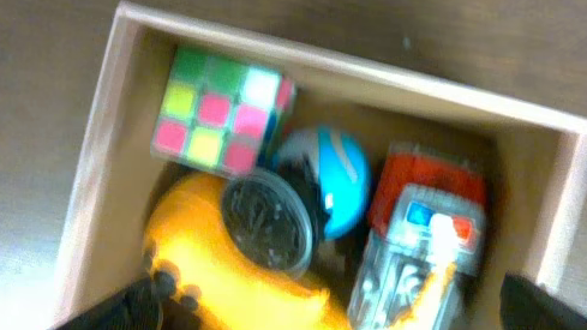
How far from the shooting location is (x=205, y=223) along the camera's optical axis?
0.654ft

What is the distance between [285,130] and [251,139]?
57 mm

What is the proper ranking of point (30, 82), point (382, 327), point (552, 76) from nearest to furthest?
point (382, 327) < point (552, 76) < point (30, 82)

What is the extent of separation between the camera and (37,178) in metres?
0.285

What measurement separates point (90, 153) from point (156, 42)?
57mm

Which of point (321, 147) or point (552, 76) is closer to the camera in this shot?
point (321, 147)

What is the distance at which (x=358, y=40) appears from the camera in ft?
0.805

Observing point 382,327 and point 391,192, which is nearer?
point 382,327

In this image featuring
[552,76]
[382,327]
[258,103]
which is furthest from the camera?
[552,76]

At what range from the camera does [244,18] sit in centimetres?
25.7

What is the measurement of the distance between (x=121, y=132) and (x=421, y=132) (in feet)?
0.554

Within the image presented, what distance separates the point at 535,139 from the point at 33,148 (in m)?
0.315

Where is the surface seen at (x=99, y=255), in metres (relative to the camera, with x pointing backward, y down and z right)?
(-0.183, 0.041, -0.087)

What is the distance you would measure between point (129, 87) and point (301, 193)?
0.290ft

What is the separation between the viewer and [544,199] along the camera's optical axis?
0.494 ft

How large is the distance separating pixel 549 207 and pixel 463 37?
132mm

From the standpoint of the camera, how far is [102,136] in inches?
6.66

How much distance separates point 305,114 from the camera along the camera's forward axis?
0.824ft

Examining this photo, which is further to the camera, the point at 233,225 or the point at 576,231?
the point at 576,231

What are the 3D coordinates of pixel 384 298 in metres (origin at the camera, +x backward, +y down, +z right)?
(-0.177, 0.061, 0.042)

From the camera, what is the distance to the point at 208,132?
20.2cm

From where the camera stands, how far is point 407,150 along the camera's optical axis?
0.684 ft

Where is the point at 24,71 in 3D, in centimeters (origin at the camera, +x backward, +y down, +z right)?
(-28.4, -6.6, -18.9)
